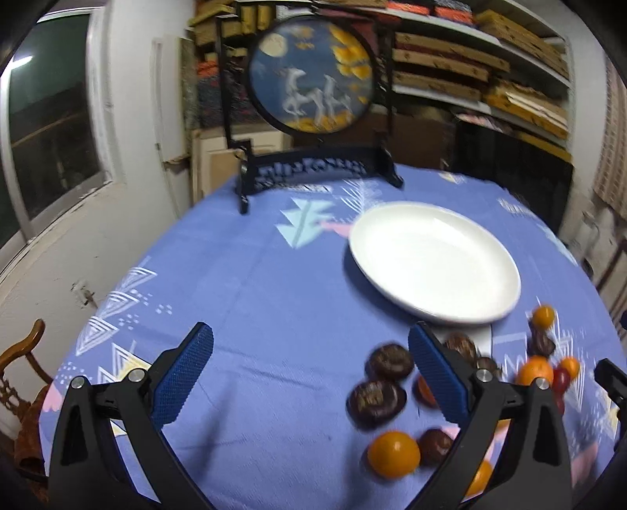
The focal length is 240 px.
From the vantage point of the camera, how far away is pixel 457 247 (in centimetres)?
33.4

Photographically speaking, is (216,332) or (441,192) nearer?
(216,332)

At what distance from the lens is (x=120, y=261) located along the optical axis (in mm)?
966

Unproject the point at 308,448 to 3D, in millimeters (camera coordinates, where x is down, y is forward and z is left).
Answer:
(146, 142, 1)

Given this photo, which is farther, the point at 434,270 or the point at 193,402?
the point at 434,270

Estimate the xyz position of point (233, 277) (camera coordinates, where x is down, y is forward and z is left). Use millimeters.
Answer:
(25, 302, 100)

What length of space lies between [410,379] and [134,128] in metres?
1.44

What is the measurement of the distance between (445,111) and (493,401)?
1470mm

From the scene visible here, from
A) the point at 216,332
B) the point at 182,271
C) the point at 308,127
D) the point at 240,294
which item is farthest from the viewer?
the point at 308,127

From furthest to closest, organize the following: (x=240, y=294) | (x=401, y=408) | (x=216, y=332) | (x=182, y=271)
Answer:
(x=182, y=271), (x=240, y=294), (x=216, y=332), (x=401, y=408)

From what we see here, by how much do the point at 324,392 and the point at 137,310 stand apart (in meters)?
0.24

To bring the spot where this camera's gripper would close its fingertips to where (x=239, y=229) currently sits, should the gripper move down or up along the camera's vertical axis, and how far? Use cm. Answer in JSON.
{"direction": "up", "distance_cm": 8.4}

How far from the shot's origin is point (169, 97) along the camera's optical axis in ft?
3.31

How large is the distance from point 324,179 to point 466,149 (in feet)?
3.08

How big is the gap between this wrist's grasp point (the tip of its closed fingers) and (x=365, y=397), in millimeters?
90

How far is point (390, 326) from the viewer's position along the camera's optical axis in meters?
0.23

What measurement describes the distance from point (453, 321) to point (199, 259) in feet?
1.10

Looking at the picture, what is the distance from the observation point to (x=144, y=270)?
11.74 inches

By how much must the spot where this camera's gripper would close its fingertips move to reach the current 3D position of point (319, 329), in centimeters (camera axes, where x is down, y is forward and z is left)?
(3.8, 10.7, -1.0)

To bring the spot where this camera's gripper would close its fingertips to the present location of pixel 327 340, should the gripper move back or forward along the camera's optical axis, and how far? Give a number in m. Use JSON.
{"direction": "forward", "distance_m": 0.096}

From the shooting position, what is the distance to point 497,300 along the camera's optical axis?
0.764 ft

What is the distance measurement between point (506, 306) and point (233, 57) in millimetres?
591

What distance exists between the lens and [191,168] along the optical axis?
4.459ft

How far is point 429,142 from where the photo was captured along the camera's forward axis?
106.0cm

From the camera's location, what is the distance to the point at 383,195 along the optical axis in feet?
1.67

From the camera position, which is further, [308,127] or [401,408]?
[308,127]

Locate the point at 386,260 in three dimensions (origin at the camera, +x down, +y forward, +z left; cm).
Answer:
(0.4, 31.3, -10.3)
